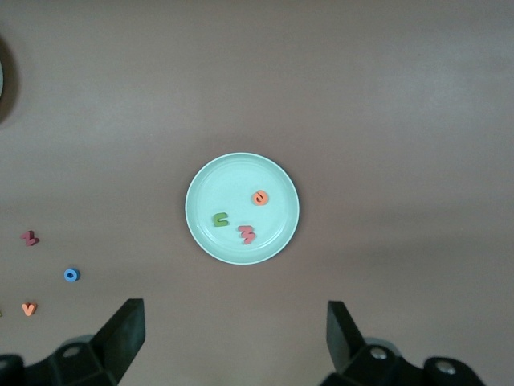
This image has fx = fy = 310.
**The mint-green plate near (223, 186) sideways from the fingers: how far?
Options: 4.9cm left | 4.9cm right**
4.9cm left

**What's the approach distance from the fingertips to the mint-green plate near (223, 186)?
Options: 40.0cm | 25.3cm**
40.0cm

